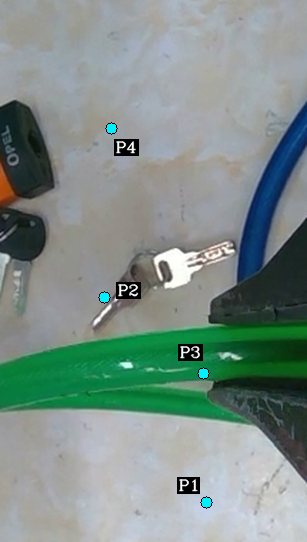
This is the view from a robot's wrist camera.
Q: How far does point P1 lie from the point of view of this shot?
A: about 299 mm
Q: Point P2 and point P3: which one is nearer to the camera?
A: point P3
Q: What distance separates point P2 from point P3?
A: about 189 mm
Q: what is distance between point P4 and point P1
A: about 194 mm
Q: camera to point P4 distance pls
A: about 321 mm
